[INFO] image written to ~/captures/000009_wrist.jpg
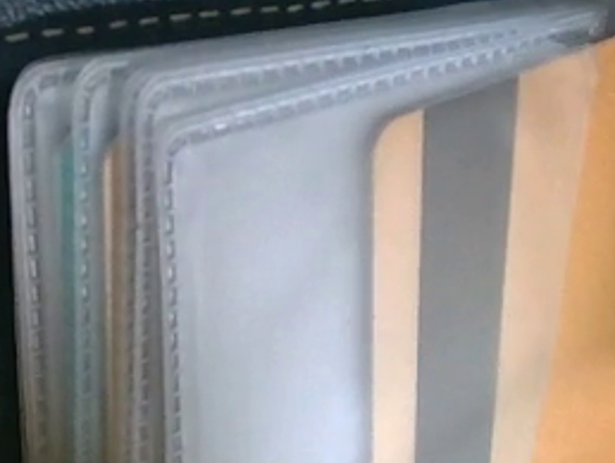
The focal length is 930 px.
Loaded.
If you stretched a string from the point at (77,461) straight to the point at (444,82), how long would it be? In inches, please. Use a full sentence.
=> The straight-line distance between the point at (77,461) and the point at (444,82) is 1.9 in.
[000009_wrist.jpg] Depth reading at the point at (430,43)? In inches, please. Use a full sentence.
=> The camera sees the point at (430,43) at a depth of 3.5 in.
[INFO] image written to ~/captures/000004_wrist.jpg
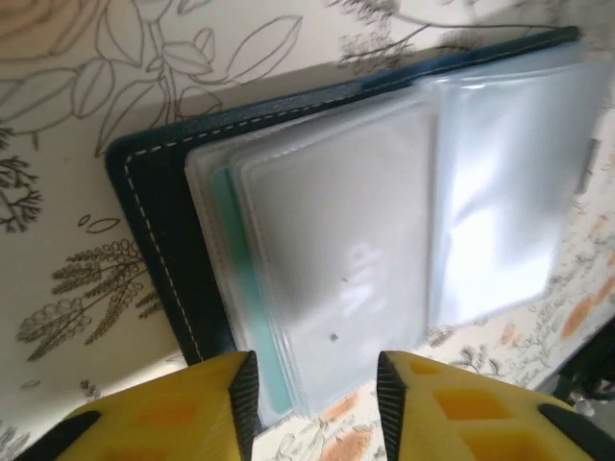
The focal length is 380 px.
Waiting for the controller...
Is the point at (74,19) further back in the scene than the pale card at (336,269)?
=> No
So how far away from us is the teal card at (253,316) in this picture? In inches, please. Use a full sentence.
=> From the viewpoint of this photo, the teal card at (253,316) is 3.7 in away.
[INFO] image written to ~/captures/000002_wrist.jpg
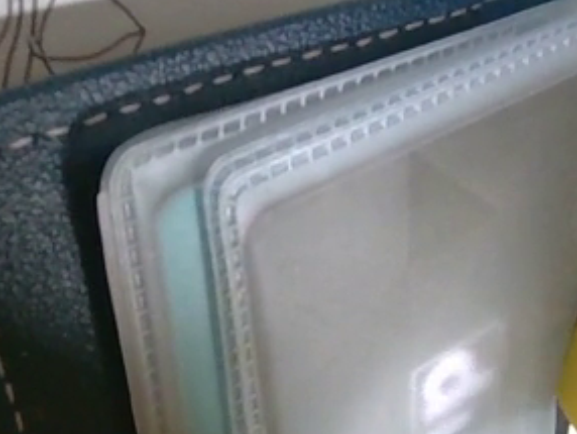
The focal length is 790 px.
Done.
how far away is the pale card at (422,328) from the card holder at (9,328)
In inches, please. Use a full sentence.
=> The actual distance between the card holder at (9,328) and the pale card at (422,328) is close to 1.8 in.
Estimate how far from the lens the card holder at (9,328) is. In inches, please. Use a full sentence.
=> From the lens, the card holder at (9,328) is about 2.5 in away.
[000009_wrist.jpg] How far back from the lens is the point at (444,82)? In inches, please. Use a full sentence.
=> The estimated depth of the point at (444,82) from the camera is 3.5 in.
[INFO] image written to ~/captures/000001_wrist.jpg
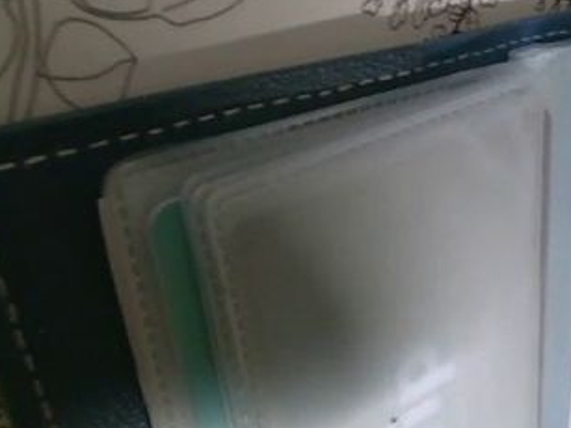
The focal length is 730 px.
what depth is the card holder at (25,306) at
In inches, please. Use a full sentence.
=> The picture puts the card holder at (25,306) at a depth of 3.0 in.
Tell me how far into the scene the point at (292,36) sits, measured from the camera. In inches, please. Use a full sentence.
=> The point at (292,36) lies at roughly 3.6 in from the camera.
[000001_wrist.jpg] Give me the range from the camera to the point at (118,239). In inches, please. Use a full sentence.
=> The point at (118,239) has a depth from the camera of 3.0 in.
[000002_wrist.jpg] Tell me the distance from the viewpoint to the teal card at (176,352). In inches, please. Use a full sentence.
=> The depth of the teal card at (176,352) is 2.7 in.
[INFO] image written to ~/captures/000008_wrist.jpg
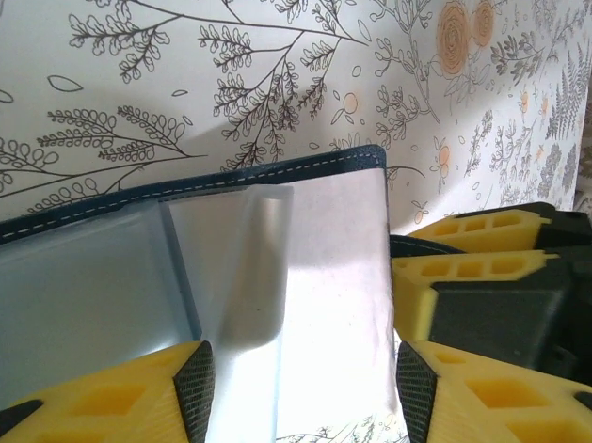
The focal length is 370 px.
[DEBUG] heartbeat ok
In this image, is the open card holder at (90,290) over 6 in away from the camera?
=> No
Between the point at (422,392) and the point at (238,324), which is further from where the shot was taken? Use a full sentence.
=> Between the point at (238,324) and the point at (422,392), the more distant from the lens is the point at (238,324).
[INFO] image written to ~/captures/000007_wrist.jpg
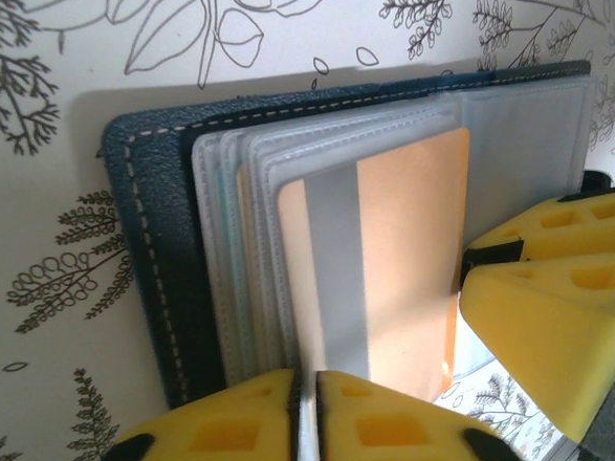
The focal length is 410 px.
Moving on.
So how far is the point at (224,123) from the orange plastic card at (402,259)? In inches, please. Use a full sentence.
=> The 3D distance between the point at (224,123) and the orange plastic card at (402,259) comes to 2.1 in.
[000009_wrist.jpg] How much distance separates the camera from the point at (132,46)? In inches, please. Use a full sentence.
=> The camera sees the point at (132,46) at a depth of 3.0 in.
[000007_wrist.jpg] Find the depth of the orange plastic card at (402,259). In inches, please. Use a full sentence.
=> The orange plastic card at (402,259) is at a depth of 3.9 in.
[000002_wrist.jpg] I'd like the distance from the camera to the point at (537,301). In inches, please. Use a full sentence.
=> Looking through the camera, the point at (537,301) is about 3.9 in away.
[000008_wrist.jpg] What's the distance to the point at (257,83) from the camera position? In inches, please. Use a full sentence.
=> Relative to the camera, the point at (257,83) sits at a depth of 4.9 in.
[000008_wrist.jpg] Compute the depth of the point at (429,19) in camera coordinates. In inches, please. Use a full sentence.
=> The point at (429,19) lies at roughly 7.4 in from the camera.
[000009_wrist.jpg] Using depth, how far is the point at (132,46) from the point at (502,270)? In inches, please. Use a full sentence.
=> A string stretched from the point at (132,46) to the point at (502,270) would measure 1.9 in.
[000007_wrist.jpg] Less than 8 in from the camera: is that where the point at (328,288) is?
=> Yes
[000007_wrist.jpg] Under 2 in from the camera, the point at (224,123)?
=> No
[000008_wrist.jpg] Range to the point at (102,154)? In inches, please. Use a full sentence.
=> The point at (102,154) is at a depth of 3.8 in.
